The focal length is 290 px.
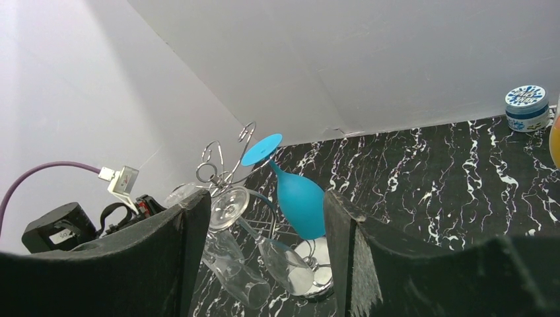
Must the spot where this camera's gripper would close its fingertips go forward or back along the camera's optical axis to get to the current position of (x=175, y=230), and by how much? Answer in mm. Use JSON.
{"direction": "back", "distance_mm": 51}

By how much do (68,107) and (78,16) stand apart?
0.244m

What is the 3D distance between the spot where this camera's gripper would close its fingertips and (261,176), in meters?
0.887

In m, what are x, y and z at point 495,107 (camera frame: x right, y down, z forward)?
(0.474, -0.119, 0.624)

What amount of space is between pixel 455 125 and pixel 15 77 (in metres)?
1.031

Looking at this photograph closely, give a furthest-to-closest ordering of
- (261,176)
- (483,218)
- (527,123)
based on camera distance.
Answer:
(261,176) → (527,123) → (483,218)

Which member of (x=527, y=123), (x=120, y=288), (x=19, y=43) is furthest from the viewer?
(x=19, y=43)

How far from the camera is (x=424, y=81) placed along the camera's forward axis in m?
0.658

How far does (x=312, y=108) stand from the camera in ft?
2.876

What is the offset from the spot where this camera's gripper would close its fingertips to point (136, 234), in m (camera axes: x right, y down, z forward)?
(-0.035, 0.004, -0.064)

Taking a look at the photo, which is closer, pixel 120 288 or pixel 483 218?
pixel 120 288

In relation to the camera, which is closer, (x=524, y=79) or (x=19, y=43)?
(x=524, y=79)

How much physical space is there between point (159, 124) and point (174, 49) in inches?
10.08

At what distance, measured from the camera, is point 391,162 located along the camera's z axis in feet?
2.354

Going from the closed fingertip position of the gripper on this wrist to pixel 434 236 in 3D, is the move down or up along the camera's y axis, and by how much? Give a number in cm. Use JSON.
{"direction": "down", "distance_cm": 12.5}

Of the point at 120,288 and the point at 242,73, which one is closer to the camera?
the point at 120,288

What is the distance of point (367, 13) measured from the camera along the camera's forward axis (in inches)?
23.59

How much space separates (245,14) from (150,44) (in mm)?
340

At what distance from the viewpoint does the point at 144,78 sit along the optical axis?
0.849 metres

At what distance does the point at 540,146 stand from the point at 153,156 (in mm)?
924

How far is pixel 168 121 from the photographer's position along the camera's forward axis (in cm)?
89.4

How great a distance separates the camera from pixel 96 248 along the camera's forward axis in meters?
0.071

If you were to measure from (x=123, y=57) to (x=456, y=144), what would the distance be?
0.901m

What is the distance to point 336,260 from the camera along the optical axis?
0.117 m

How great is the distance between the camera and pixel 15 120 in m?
0.645

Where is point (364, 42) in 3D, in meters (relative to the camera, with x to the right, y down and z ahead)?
(0.192, -0.271, 0.650)

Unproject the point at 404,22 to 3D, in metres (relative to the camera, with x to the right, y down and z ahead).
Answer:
(0.254, -0.284, 0.582)
